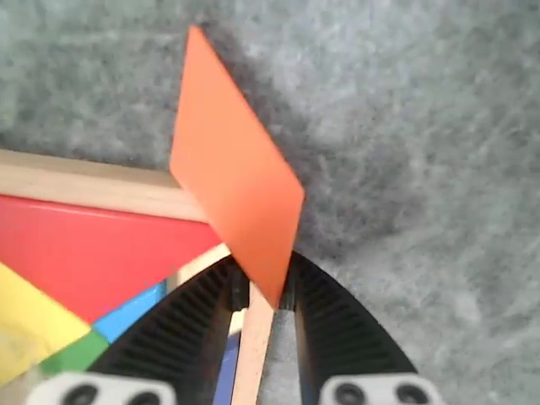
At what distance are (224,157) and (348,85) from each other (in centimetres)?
3.7

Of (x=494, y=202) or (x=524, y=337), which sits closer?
(x=494, y=202)

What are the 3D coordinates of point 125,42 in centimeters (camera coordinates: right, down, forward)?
(-3.9, -4.0, 9.6)

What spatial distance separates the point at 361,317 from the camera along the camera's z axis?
96 mm

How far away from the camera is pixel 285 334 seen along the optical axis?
14.8 centimetres

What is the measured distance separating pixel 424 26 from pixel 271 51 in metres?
0.038

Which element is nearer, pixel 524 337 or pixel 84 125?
pixel 84 125

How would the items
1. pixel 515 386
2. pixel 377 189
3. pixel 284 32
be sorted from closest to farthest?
pixel 284 32
pixel 377 189
pixel 515 386

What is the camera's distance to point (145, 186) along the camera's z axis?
0.362 ft

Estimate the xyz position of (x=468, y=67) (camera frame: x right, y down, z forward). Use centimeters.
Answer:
(4.9, -3.5, 9.7)

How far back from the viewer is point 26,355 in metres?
0.141

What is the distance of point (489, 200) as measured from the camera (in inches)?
4.57

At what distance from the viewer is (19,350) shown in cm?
14.1

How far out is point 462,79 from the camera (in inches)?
3.89

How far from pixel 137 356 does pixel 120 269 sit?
0.157 feet

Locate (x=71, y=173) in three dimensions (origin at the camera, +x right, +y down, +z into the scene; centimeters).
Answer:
(-5.8, -0.8, 10.8)

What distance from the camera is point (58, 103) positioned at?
105 millimetres

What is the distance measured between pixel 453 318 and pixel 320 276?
0.063 metres

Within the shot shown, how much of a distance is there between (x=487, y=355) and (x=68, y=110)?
0.171 meters

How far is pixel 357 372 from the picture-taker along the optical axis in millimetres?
81

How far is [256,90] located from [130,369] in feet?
0.238

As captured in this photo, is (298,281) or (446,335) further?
(446,335)

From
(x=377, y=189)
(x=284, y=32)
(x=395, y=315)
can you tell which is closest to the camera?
(x=284, y=32)
